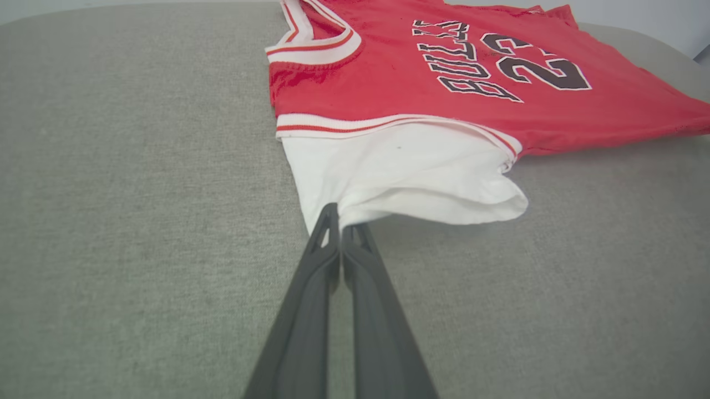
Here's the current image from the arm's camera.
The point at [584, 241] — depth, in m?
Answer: That's 0.182m.
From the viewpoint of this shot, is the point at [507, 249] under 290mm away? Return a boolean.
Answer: True
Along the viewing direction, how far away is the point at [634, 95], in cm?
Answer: 27.1cm.
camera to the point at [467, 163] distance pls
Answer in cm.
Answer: Close to 15.0cm.
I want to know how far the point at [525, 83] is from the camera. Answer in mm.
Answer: Close to 261mm.
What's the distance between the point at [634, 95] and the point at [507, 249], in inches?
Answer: Estimated: 10.3in.
